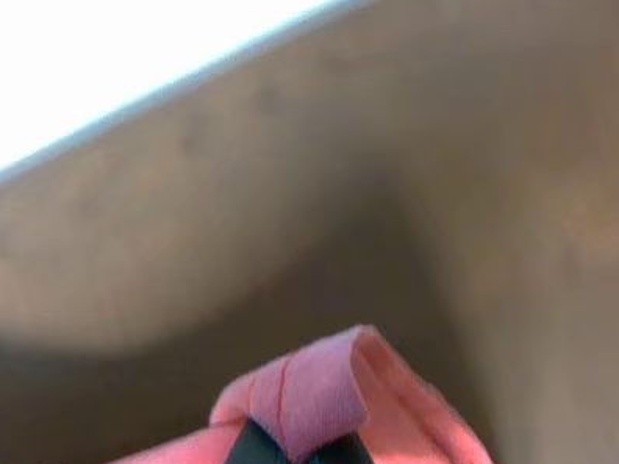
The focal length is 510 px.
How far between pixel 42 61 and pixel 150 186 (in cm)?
16.6

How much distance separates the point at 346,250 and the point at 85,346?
0.909ft

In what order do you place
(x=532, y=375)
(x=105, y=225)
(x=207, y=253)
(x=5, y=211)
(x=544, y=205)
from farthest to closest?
(x=5, y=211) → (x=105, y=225) → (x=207, y=253) → (x=544, y=205) → (x=532, y=375)

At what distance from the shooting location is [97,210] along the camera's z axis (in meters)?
0.546

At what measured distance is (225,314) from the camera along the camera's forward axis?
0.471m

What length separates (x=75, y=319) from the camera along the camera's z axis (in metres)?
0.509

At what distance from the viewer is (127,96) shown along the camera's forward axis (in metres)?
0.581

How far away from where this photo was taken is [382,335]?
0.432 m

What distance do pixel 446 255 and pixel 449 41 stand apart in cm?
22.0

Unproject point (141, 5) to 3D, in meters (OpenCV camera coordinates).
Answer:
(-0.165, -0.223, 0.494)

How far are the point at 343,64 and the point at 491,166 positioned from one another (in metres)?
0.186

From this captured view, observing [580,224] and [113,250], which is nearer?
[580,224]

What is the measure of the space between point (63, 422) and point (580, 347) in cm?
46.3

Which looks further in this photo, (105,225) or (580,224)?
(105,225)

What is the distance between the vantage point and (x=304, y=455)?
70mm

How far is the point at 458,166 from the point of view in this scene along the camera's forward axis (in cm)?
46.2

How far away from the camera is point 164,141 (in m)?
0.553

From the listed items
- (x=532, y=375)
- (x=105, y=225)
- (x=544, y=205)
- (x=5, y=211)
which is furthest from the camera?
(x=5, y=211)

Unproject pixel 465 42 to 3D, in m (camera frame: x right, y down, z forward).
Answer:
(0.152, -0.185, 0.502)

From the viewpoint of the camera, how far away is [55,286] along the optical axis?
1.732 ft

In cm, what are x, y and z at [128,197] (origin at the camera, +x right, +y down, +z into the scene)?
(-19.5, -3.7, 54.0)
